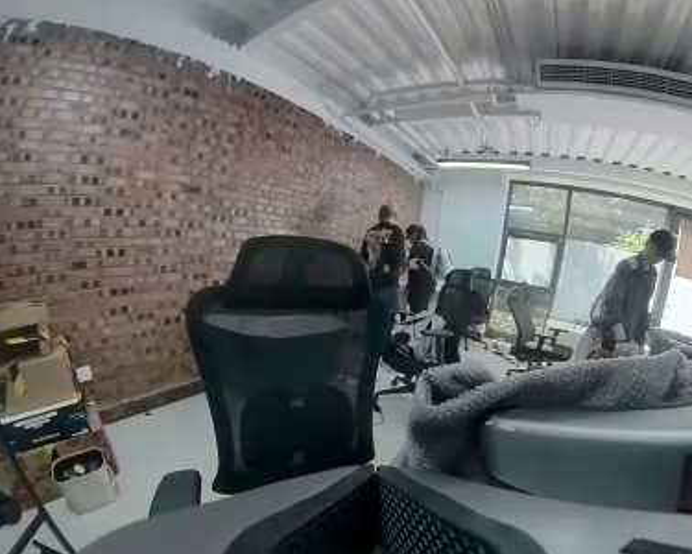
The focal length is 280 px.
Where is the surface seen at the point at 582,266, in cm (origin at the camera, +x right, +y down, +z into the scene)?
(331.0, -24.9, 315.2)

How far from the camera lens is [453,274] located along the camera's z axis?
2.103 m

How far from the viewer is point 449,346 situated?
182.1 cm

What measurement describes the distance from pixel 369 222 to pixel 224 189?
1.852m

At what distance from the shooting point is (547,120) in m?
1.873

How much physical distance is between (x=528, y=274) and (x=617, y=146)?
6.817 ft

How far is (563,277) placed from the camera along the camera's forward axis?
10.804 feet

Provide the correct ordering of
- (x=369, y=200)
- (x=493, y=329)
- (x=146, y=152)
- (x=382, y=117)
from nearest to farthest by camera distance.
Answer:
(x=146, y=152) < (x=382, y=117) < (x=369, y=200) < (x=493, y=329)

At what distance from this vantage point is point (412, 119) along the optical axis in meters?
2.704

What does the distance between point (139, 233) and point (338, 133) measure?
6.775 feet

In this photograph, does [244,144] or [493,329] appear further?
[493,329]

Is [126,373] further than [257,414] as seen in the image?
Yes

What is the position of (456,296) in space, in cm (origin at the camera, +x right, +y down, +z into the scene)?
(81.4, 13.1, 194.6)

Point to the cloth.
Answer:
(567, 390)

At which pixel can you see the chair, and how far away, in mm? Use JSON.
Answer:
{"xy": [283, 368], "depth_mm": 644}

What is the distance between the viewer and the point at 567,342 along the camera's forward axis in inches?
99.59

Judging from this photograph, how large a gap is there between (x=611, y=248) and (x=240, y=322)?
4.559 metres

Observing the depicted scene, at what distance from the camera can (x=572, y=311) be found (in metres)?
3.192

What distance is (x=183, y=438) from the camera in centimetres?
141.7
